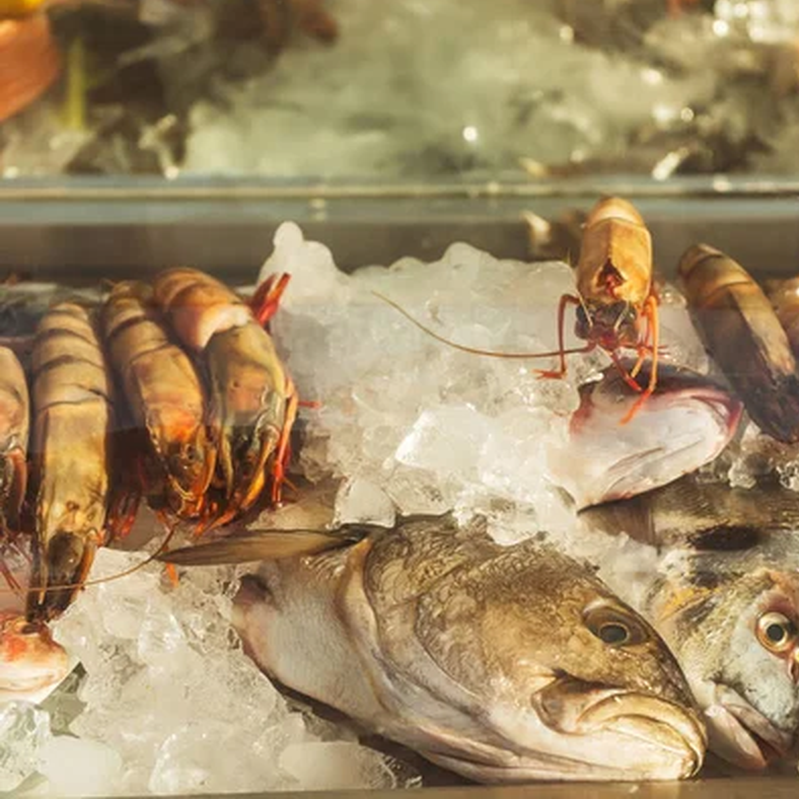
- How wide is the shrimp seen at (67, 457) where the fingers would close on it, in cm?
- Somewhere near 3.8 cm.
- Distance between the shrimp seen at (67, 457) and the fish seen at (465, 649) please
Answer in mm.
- Close to 232 mm.
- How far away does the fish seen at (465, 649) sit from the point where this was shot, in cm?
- About 99.2 cm.
